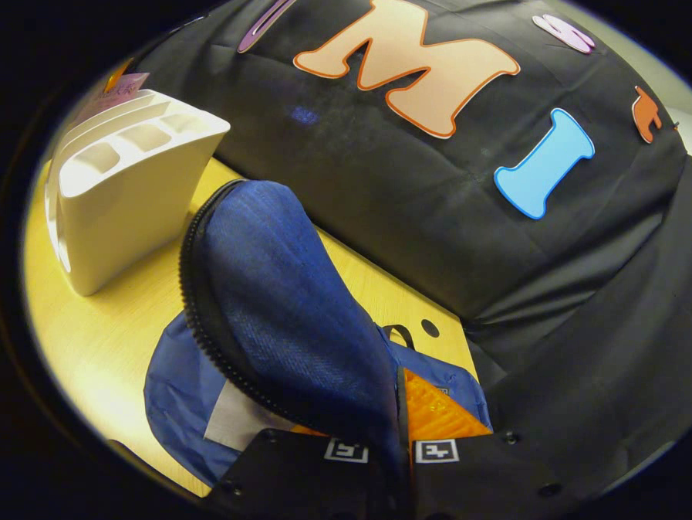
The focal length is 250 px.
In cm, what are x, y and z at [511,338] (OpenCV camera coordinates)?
(46.2, 26.0, 55.6)

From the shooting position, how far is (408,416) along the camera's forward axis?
0.083 meters

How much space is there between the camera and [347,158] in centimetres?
43.1

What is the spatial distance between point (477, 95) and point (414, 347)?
531 millimetres

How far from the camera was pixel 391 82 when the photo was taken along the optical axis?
1.078ft

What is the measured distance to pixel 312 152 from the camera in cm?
43.5

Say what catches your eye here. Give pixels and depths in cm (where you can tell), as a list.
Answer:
- blue schoolbag [187,382]
- bookshelf [125,189]
- tabletop [430,327]: 46.3 cm
- table [109,336]

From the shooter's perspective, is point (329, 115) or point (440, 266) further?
point (440, 266)

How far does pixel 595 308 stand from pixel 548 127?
59.1cm

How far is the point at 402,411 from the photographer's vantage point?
0.087 m

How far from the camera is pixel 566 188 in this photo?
338mm

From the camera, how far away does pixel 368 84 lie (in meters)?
0.339

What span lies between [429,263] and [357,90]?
428 mm

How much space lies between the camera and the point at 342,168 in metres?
0.443

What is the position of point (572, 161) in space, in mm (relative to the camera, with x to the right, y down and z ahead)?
(450, -246, 305)

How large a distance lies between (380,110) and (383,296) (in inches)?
15.73

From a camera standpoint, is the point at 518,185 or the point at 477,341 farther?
the point at 477,341
